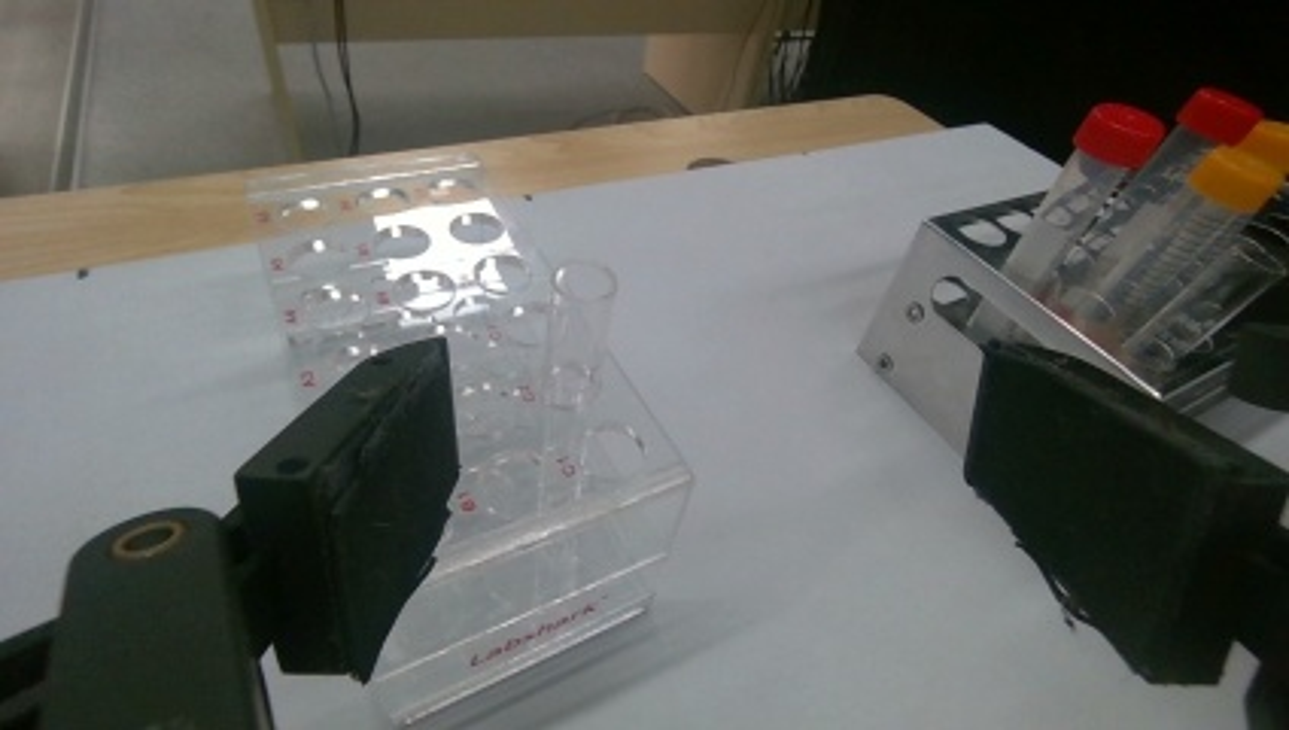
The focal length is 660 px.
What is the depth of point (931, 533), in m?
0.24
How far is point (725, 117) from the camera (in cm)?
52.1
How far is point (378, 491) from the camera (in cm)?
7.1
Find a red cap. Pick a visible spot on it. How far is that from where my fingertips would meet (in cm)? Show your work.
Where the fingertips would meet: pixel (700, 409), depth ≈ 11.4 cm
Red cap: pixel (1120, 129), depth ≈ 19.6 cm
Forward = object depth − fingertip depth = 19.6 − 11.4 = 8.2 cm
Right of the fingertips ≈ 13.3 cm
Down from the fingertips ≈ -7.8 cm
Straight-line distance = √(forward² + right² + down²) = √(8.2² + 13.3² + (-7.8)²) = 17.5 cm
